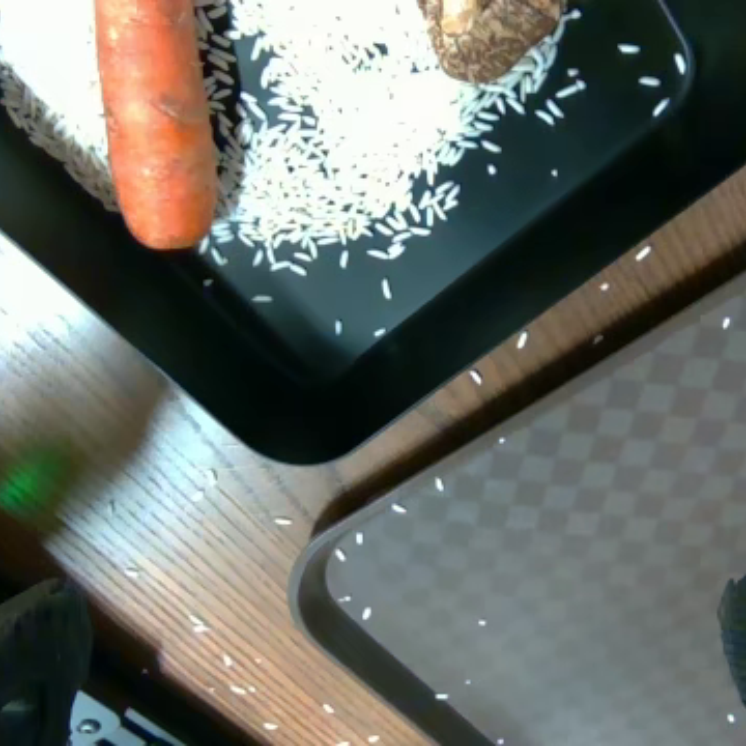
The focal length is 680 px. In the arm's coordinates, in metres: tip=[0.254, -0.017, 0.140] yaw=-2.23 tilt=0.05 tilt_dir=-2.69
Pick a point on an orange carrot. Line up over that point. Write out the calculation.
Orange carrot: at (156, 102)
Where the gripper would land: (386, 272)
Offset right in the image ≈ -0.061 m
Offset up in the image ≈ 0.055 m
Image right, in the arm's axes = (cos(yaw), sin(yaw)) = (cos(-2.23), sin(-2.23)) = (-0.612, -0.790)
Image up, in the arm's axes = (-sin(yaw), cos(yaw)) = (0.790, -0.612)
Move = offset right · image right + offset up · image up = -0.061 · (-0.612, -0.790) + 0.055 · (0.790, -0.612) = (0.081, 0.015) m
Target = tip + move = (0.254, -0.017) + (0.081, 0.015) = (0.335, -0.002) m
Distance to move = √(0.081² + 0.015²) = 0.082 m
Already lined up (within 0.02 m)? 0.082 ≥ 0.02, so no
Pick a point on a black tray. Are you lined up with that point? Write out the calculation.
Black tray: at (303, 386)
Where the gripper would land: (386, 272)
Offset right in the image ≈ -0.030 m
Offset up in the image ≈ -0.042 m
Image right, in the arm's axes = (cos(yaw), sin(yaw)) = (cos(-2.23), sin(-2.23)) = (-0.612, -0.790)
Image up, in the arm's axes = (-sin(yaw), cos(yaw)) = (0.790, -0.612)
Move = offset right · image right + offset up · image up = -0.030 · (-0.612, -0.790) + (-0.042) · (0.790, -0.612) = (-0.015, 0.049) m
Target = tip + move = (0.254, -0.017) + (-0.015, 0.049) = (0.239, 0.032) m
Distance to move = √((-0.015)² + 0.049²) = 0.051 m
Lined up (within 0.02 m)? 0.051 ≥ 0.02, so no
